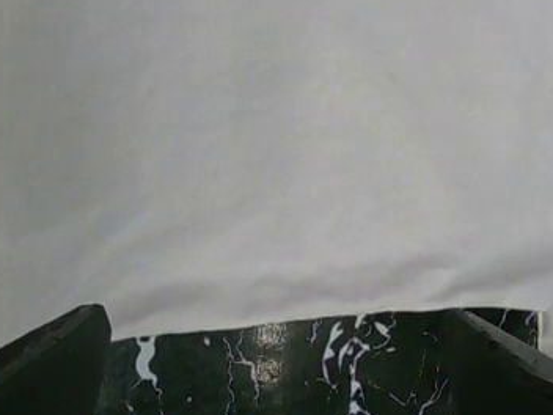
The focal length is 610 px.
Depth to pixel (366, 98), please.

31.5 cm

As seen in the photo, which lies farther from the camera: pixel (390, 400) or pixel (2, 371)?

Pixel (390, 400)

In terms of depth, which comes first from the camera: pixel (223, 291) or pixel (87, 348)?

Pixel (87, 348)

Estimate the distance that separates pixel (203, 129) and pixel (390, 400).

20.3 cm

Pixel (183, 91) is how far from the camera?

26.6 cm

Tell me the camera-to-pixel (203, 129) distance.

27.4 cm

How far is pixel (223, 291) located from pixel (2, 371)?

19.8 cm

